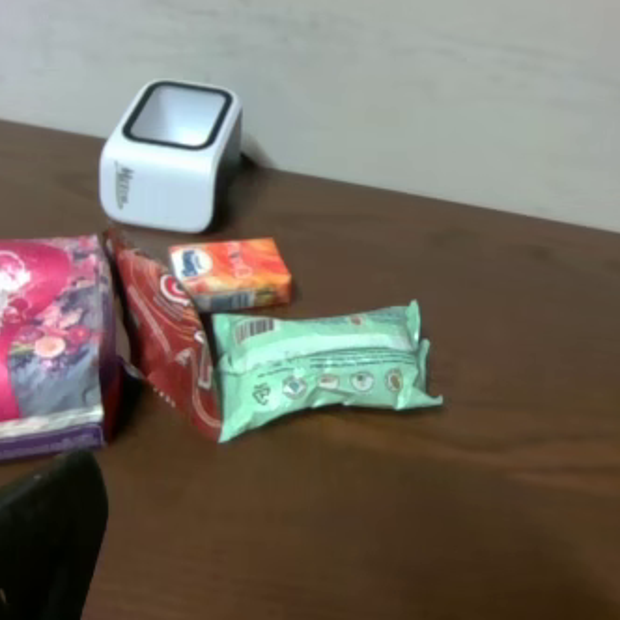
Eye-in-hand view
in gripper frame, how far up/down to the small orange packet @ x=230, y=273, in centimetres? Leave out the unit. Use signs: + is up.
-8.8
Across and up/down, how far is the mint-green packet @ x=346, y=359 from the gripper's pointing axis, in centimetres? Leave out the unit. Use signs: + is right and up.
(-3.1, -10.3)
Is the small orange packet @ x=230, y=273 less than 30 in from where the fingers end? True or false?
True.
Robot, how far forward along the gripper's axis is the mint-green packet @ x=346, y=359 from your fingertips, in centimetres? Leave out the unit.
20.9
